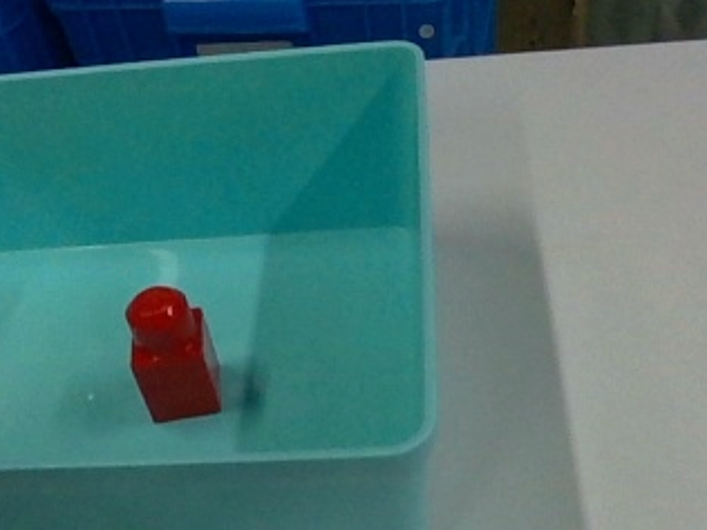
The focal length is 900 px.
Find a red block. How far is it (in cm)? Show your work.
Position in the image: (173, 349)
Edges: (162, 288), (183, 416)
Span in pixels = √((183 - 162)² + (416 - 288)²) = 130 px
True span ≈ 5.6 cm
Distance = focal length × true span / span in pixels = 900 × 5.6 / 130 = 38.8 cm
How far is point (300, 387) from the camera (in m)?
0.382
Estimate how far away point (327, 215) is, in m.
0.455
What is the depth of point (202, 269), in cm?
44.9
